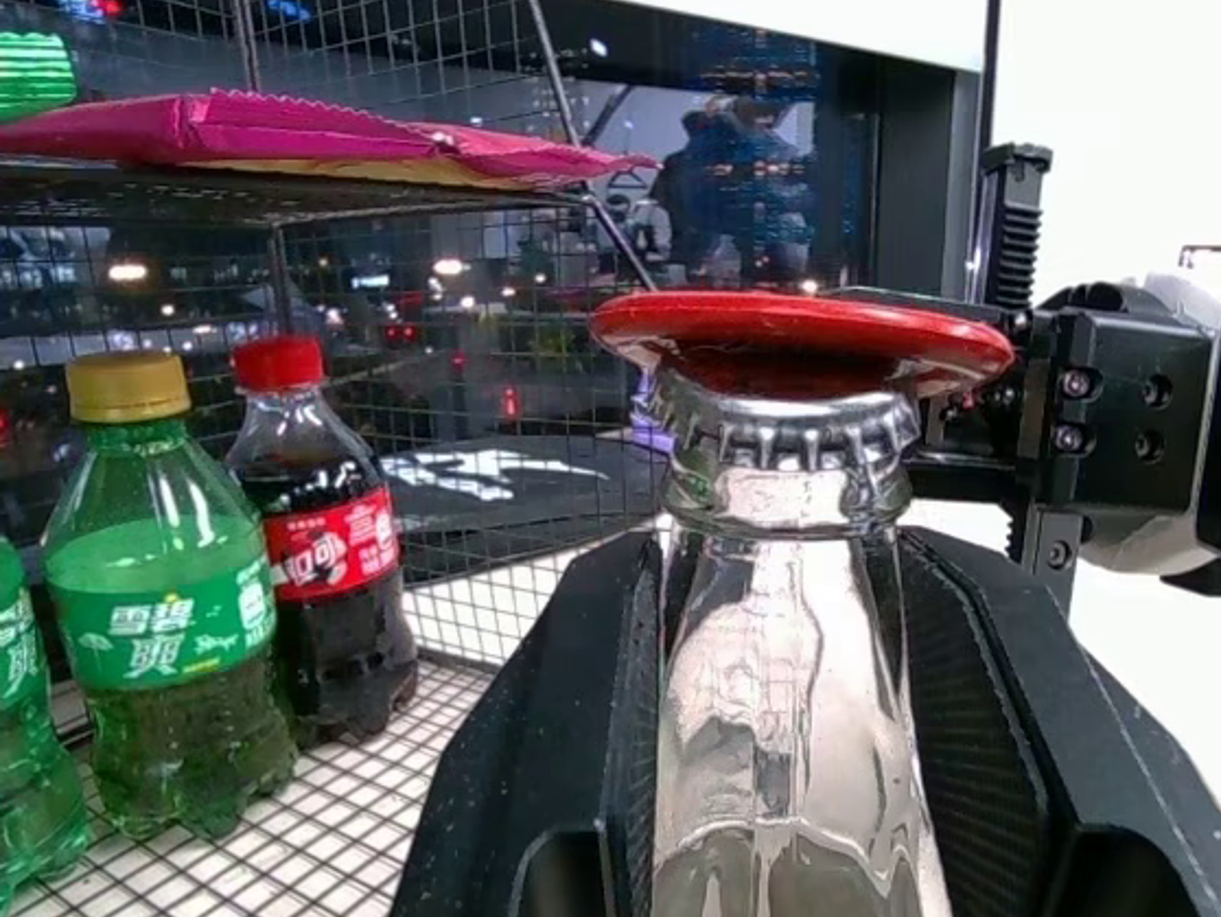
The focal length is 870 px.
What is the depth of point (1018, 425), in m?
0.149
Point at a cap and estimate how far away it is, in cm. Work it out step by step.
Location: (123, 386)
Opposite edges: (128, 353), (128, 421)
Apparent size = 421 - 353 = 68 px
Physical size ≈ 2.1 cm
Depth = focal length * physical size / apparent size = 870 * 2.1 / 68 = 26.9 cm
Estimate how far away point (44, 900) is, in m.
0.264
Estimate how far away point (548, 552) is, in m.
0.551
